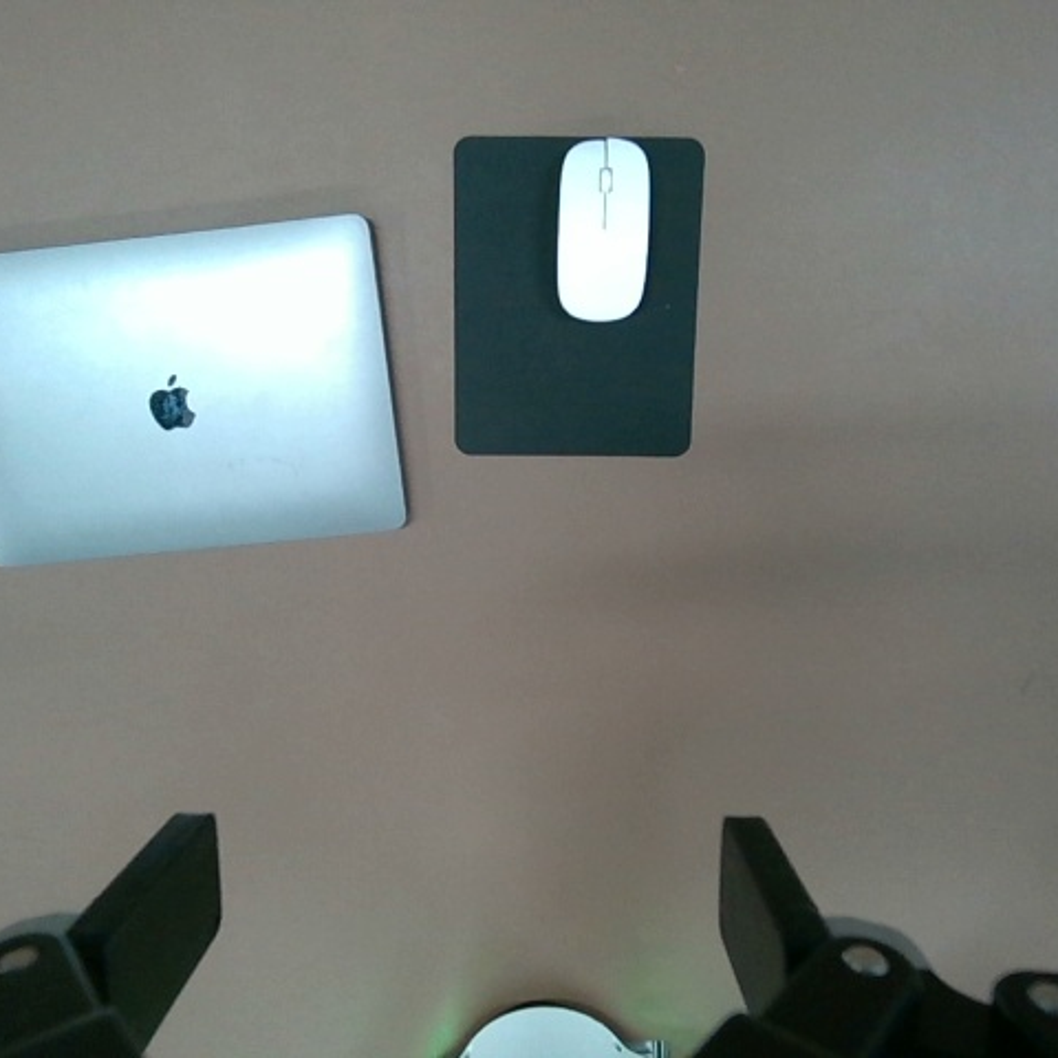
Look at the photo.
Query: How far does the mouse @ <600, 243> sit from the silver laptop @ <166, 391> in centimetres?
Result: Estimated: 31.0cm.
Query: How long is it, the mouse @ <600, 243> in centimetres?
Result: I make the mouse @ <600, 243> about 11.2cm.
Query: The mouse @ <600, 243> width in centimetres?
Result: I'd estimate 5.7cm.
